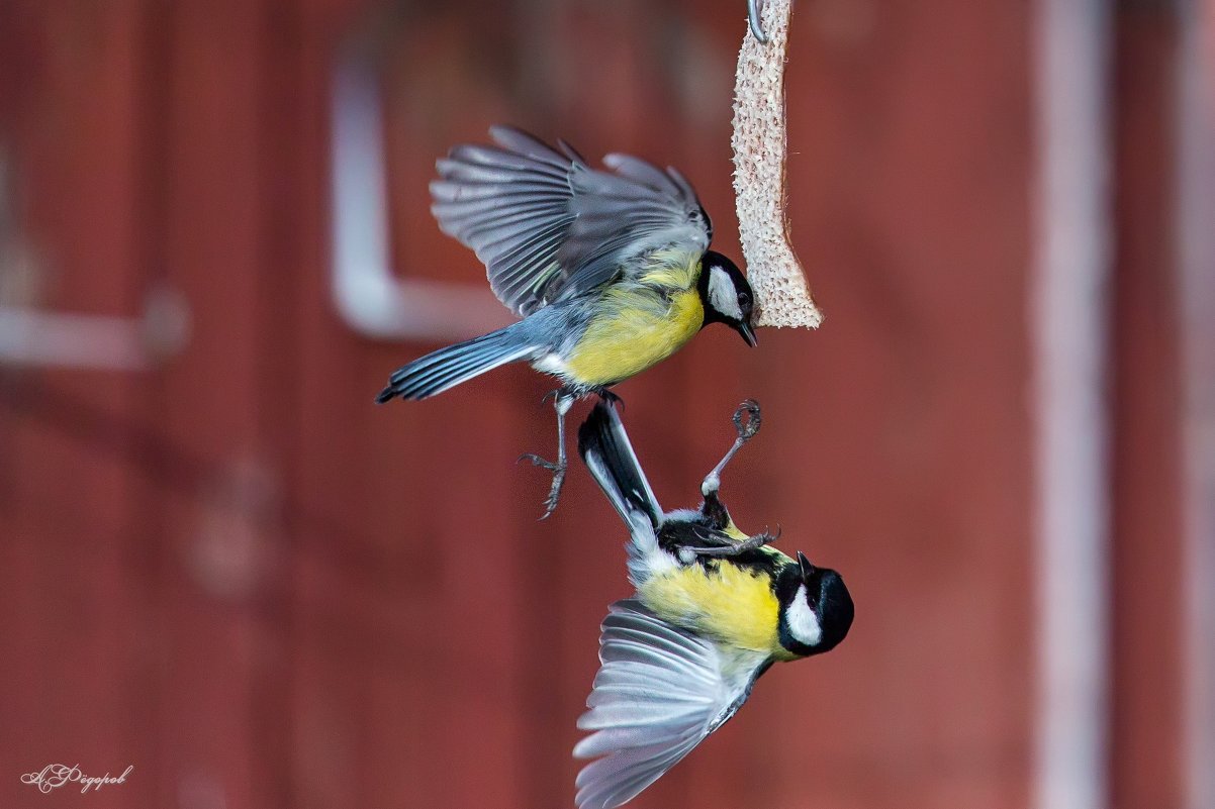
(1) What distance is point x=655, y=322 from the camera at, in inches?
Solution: 25.3 inches
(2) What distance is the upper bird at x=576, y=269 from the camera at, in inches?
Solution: 25.5 inches
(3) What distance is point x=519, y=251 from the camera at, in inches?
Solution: 26.0 inches
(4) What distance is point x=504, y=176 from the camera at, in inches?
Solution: 26.2 inches
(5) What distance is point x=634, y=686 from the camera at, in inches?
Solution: 26.8 inches
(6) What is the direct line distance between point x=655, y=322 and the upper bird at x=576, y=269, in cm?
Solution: 3.4 centimetres
